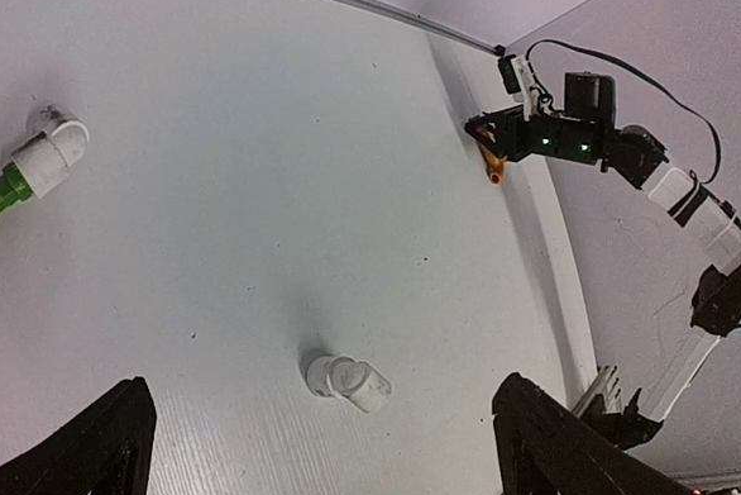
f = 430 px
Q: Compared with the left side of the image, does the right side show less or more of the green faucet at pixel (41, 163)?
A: less
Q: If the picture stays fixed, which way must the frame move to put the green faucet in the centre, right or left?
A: left
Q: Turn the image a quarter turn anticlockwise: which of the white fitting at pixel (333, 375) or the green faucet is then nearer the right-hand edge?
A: the white fitting
